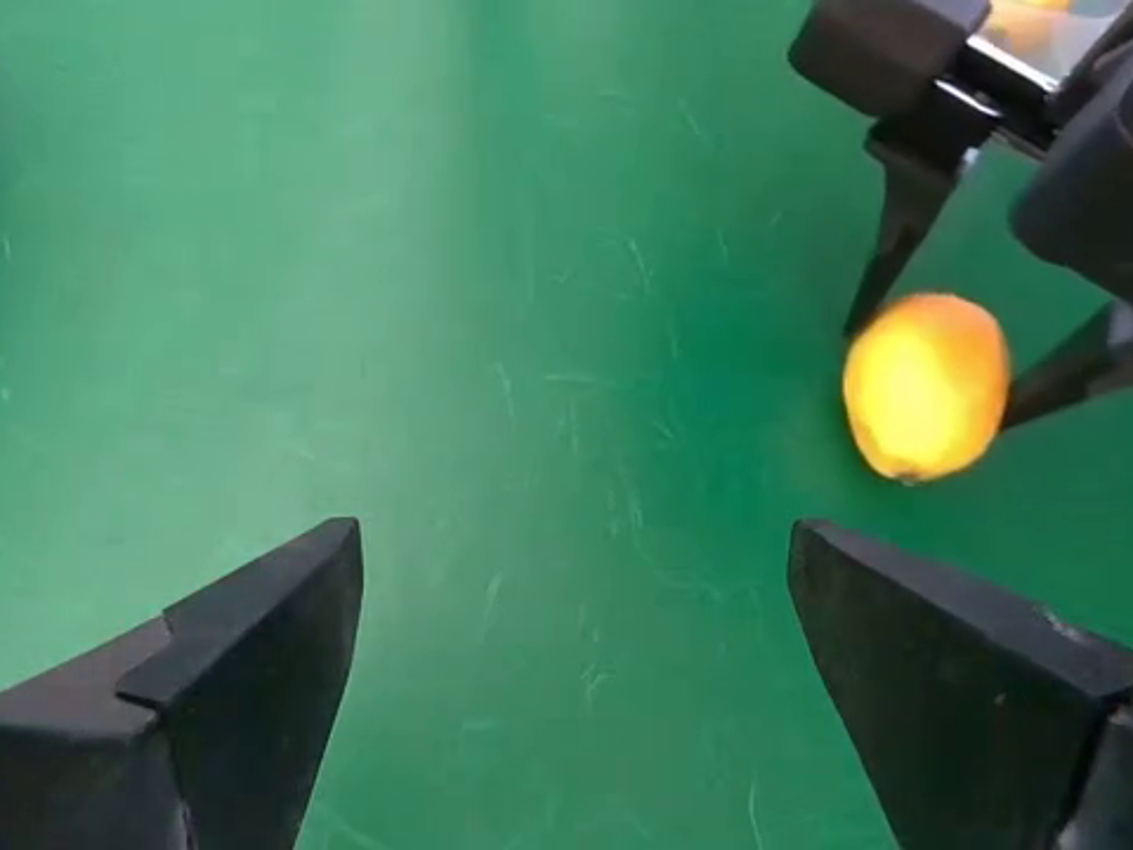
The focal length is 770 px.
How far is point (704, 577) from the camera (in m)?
0.252
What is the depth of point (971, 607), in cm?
7.6
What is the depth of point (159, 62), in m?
0.286
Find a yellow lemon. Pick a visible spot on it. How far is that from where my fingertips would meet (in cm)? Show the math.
Where the fingertips would meet: at (580, 567), depth ~ 11.0 cm
Yellow lemon: at (931, 357), depth ~ 24.3 cm
Forward = object depth - fingertip depth = 24.3 - 11.0 = 13.3 cm
Right of the fingertips ~ 12.5 cm
Down from the fingertips ~ -4.3 cm
Straight-line distance = sqrt(forward**2 + right**2 + down**2) = sqrt(13.3**2 + 12.5**2 + (-4.3)**2) = 18.8 cm
